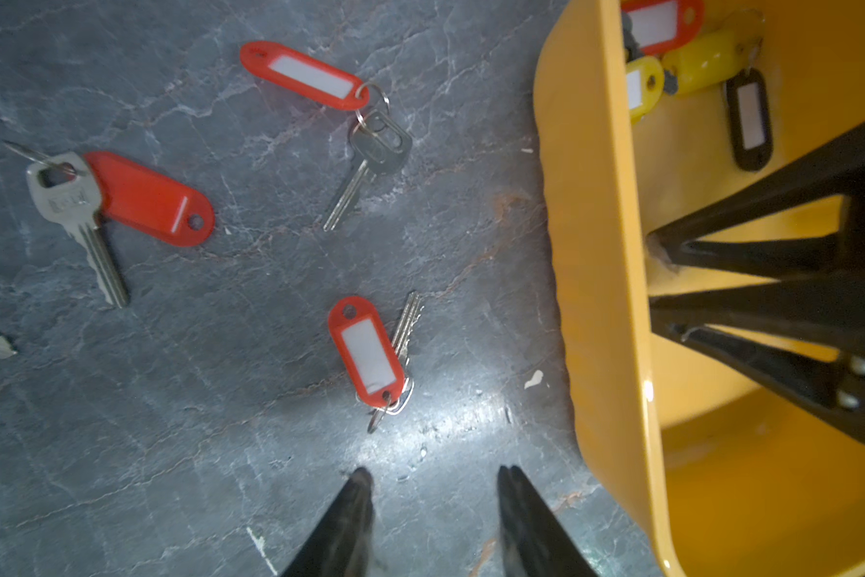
From the camera's view, is the gripper positioned to the right of the red-tagged key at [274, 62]? (yes/no)
yes

Give the sideways direction in the photo in which the red key tag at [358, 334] must be moved to align with the gripper.
right

Hey, in this wrist-cam shot, is the red-tagged key down or up from the red key tag?
up

